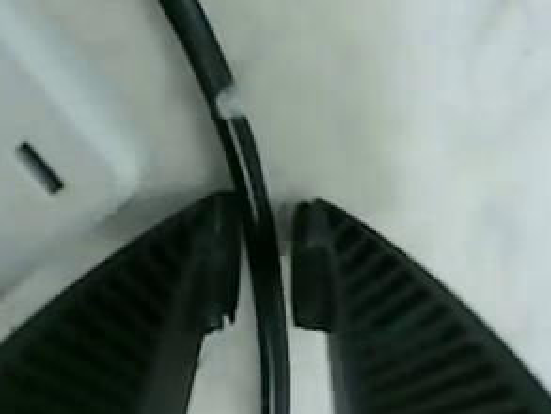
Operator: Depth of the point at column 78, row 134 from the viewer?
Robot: roughly 4.9 inches
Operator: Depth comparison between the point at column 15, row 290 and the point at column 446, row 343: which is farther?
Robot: the point at column 15, row 290
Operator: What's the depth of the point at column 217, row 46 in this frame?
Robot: roughly 4.9 inches
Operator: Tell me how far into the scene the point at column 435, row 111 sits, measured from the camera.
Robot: roughly 5.2 inches
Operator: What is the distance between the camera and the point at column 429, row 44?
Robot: roughly 5.0 inches
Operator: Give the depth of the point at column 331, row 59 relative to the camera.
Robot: roughly 5.1 inches
